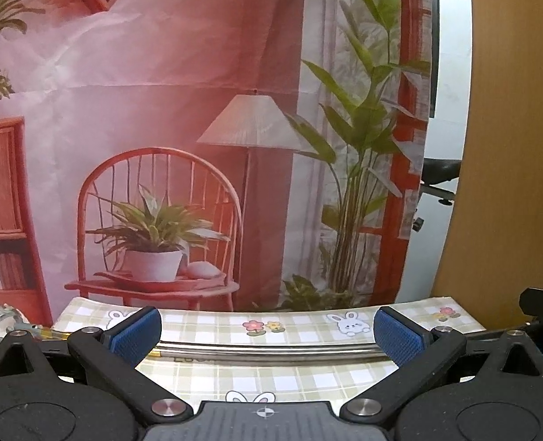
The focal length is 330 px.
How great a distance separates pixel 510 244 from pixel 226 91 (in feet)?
2.454

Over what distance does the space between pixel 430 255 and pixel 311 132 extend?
0.802m

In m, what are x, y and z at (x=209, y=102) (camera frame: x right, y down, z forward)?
(-0.136, -0.260, 0.687)

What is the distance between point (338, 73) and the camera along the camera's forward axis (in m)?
0.728

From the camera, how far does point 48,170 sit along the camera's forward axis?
0.639 metres

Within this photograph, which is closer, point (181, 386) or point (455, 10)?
point (181, 386)

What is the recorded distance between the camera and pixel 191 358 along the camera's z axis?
50.2cm

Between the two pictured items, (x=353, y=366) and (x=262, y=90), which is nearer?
(x=353, y=366)

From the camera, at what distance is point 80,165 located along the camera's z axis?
65.8 centimetres

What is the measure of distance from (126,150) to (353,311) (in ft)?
2.047

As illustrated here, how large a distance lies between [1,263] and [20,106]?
419mm

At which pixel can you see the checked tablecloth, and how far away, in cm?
(272, 375), 48.8 cm

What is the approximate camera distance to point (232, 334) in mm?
588

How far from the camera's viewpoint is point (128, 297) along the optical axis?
2.557 ft

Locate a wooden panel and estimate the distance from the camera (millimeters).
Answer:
(516,130), 579 millimeters

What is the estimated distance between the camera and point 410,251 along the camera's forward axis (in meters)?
1.212

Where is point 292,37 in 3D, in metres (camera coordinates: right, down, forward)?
(0.049, -0.424, 0.677)

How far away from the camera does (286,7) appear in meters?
0.651
